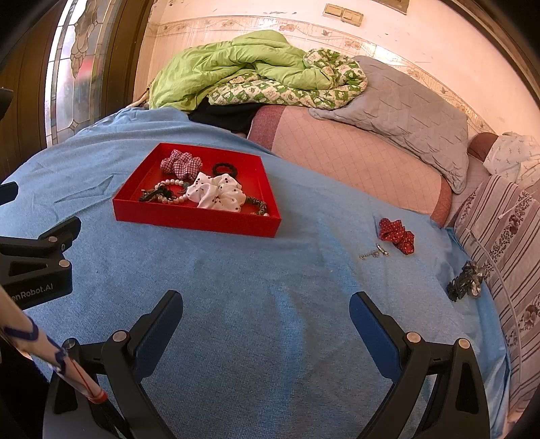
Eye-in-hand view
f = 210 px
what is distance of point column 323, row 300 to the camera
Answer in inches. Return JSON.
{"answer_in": 9.1}
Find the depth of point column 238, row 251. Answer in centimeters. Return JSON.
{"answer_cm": 26.1}
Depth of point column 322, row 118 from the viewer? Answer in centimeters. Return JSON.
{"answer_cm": 57.6}
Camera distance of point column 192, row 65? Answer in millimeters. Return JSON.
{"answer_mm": 554}
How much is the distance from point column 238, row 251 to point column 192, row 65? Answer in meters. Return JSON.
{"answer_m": 0.756}
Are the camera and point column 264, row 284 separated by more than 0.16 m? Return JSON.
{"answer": true}
